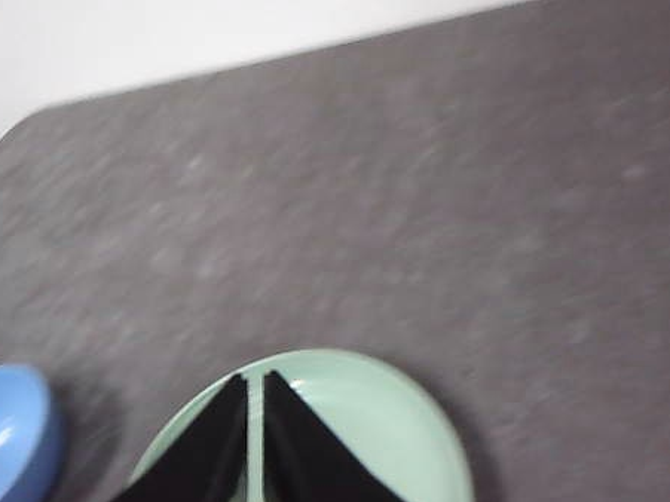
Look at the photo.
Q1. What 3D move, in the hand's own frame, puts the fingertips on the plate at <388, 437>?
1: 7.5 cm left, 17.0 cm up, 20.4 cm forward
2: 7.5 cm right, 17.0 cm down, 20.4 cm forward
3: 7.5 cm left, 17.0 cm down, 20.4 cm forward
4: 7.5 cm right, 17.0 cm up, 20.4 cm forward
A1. 2

